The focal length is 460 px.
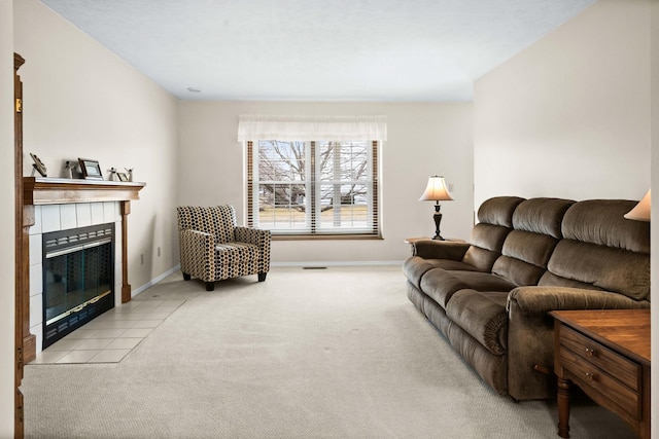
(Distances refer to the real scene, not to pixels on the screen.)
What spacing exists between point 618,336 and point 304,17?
3012 millimetres

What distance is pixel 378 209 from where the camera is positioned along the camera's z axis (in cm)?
697

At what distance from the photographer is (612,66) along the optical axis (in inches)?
122

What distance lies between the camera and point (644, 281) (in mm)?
2268

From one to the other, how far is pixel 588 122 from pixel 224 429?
317cm

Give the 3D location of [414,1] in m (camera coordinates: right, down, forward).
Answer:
(0.60, -1.54, 3.26)

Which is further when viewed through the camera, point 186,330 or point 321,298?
point 321,298

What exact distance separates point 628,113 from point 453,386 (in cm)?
206

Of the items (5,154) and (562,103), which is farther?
(562,103)

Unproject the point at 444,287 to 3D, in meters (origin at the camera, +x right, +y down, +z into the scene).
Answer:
(0.79, 0.47, 3.15)

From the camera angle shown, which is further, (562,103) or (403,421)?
(562,103)

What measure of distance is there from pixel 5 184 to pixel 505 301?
2.43 metres

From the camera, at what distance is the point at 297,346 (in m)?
3.18

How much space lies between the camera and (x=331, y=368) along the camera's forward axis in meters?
2.78

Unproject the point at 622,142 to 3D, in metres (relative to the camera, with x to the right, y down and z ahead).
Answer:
(1.92, -0.51, 3.02)

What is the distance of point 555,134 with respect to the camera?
3814mm

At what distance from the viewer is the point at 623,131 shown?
9.86 feet

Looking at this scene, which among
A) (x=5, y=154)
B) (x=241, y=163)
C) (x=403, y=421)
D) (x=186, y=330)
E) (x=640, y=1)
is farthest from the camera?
(x=241, y=163)

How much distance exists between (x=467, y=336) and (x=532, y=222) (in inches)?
45.8

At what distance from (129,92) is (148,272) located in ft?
6.72

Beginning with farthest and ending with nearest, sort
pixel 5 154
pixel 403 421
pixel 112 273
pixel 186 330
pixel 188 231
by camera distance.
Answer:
pixel 188 231 → pixel 112 273 → pixel 186 330 → pixel 403 421 → pixel 5 154

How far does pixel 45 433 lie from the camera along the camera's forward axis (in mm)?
2000

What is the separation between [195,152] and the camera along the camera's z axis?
662 cm
